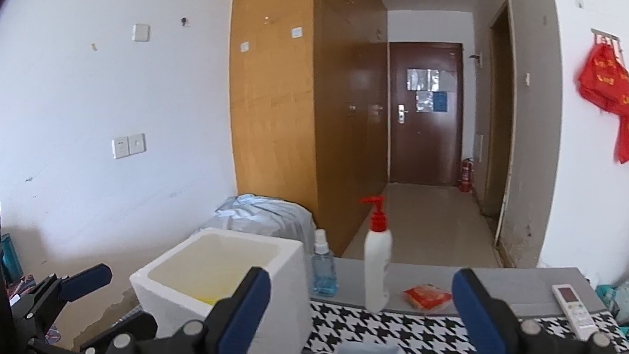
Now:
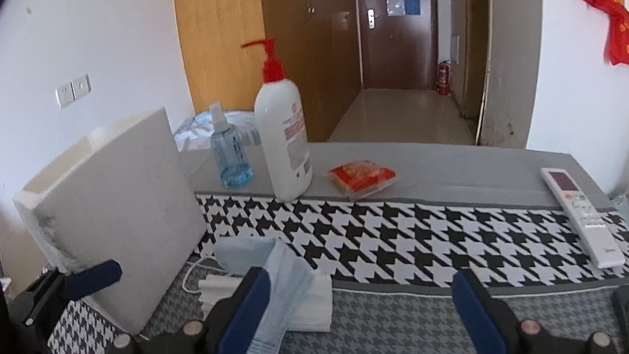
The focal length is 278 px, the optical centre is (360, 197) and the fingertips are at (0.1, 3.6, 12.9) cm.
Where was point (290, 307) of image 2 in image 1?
out of view
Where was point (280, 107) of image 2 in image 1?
[382, 247]
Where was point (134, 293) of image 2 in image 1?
out of view
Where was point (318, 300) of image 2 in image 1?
out of view
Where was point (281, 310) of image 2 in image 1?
out of view
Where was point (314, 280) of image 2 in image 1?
out of view
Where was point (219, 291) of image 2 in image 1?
out of view
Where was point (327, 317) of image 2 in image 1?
out of view
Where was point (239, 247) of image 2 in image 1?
[365, 350]
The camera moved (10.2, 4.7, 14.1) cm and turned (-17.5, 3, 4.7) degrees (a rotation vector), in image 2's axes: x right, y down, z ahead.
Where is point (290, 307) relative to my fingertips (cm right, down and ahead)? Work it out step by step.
Same point in image 1: out of view, so can't triangulate
Depth ≈ 19.5 cm
Right of the camera ≈ -5.4 cm
Down from the camera ≈ 8.4 cm
From the fingertips = (right, down, depth) - fingertips = (-5.4, 8.4, 19.5) - (0.1, 3.6, 12.9) = (-5.5, 4.8, 6.6) cm
Between the fingers? no
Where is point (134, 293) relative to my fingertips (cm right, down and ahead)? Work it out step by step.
Same point in image 1: out of view, so can't triangulate
Depth ≈ 18.1 cm
Right of the camera ≈ -20.9 cm
Down from the camera ≈ 8.9 cm
From the fingertips = (right, down, depth) - fingertips = (-20.9, 8.9, 18.1) - (0.1, 3.6, 12.9) = (-21.0, 5.3, 5.2) cm
Between the fingers? no
